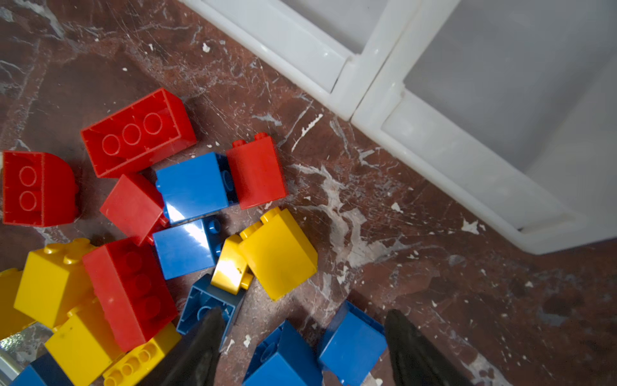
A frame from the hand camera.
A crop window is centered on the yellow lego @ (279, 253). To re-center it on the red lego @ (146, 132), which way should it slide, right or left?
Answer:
left
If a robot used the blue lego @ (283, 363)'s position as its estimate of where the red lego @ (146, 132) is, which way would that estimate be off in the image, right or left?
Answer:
right
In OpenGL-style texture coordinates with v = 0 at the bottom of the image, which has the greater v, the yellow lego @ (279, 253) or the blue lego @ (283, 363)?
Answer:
the yellow lego
